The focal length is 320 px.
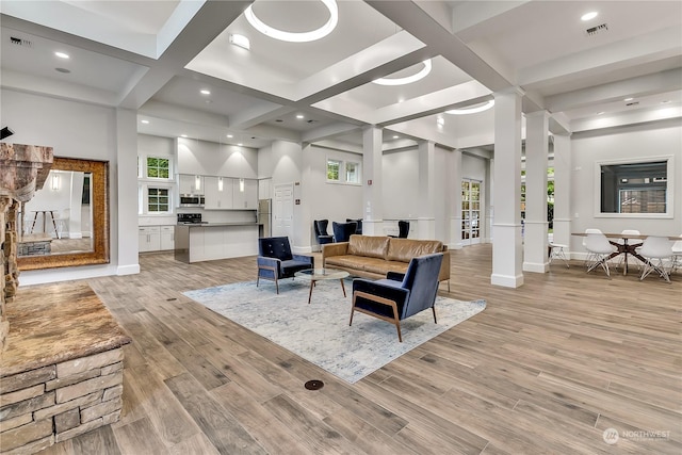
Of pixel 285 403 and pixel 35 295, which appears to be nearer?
pixel 285 403

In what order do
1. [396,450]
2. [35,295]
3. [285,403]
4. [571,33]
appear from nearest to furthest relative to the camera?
1. [396,450]
2. [285,403]
3. [35,295]
4. [571,33]

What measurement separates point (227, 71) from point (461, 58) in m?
3.46

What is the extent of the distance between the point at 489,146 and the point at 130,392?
36.7 ft

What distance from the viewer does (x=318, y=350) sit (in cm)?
286

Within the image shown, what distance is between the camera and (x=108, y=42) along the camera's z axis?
3852 mm

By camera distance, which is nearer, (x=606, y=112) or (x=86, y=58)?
(x=86, y=58)

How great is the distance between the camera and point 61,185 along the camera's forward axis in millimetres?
5820

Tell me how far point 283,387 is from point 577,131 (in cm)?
915

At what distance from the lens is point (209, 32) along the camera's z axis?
11.6 feet

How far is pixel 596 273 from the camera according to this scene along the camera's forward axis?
6.32 meters

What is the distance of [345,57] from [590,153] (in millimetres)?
6848

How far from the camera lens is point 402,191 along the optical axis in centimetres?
1128

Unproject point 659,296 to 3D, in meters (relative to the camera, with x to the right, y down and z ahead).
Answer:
(4.63, 1.01, 4.61)

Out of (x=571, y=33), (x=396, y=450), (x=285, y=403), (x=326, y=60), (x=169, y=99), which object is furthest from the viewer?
(x=169, y=99)

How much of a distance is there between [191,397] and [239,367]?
47cm

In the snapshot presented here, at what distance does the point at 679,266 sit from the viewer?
263 inches

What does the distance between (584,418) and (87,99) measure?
26.1ft

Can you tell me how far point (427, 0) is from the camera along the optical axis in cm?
328

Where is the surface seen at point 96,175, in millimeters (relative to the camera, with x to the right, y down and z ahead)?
(-4677, -998, 6059)

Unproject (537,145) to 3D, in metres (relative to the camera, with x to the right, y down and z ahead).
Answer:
(3.88, -1.62, 6.25)

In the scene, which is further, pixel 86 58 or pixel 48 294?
pixel 86 58

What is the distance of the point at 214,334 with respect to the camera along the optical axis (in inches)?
128
